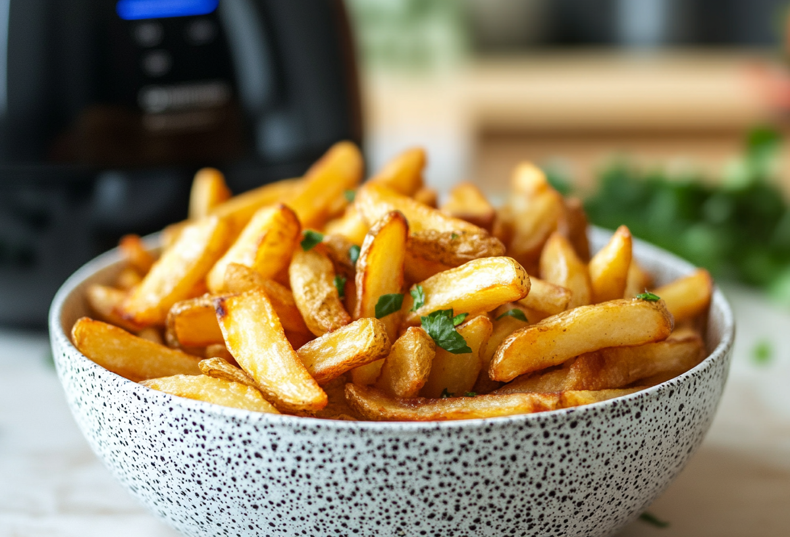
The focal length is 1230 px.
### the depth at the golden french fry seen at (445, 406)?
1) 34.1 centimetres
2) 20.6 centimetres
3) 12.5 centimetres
1

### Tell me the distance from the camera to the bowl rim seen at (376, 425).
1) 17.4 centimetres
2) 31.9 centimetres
2

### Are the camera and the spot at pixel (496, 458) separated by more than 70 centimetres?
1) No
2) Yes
1

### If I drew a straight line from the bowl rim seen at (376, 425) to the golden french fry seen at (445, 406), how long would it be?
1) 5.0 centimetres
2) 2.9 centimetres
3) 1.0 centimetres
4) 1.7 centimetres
2

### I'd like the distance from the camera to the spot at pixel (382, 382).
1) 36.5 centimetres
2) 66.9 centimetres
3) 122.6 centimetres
1

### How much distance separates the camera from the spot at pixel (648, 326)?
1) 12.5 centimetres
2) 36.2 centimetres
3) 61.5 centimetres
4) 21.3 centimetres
2

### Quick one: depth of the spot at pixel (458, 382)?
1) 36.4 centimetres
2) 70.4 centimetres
1

